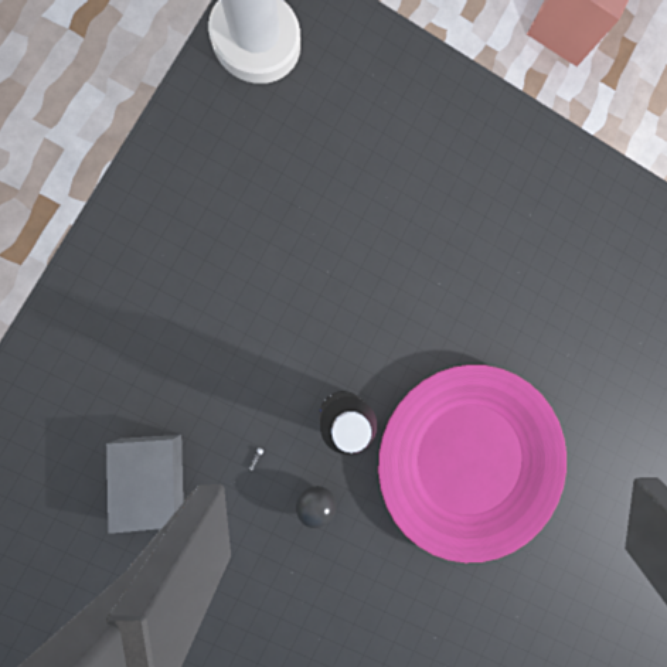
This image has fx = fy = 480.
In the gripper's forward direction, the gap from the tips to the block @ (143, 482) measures 308 millimetres.
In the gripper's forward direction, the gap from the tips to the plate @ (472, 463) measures 376 millimetres.
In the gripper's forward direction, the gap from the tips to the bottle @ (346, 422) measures 255 millimetres.
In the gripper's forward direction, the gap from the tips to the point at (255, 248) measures 414 millimetres.
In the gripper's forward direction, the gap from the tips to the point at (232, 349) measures 382 millimetres.
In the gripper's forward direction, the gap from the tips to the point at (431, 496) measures 360 millimetres.
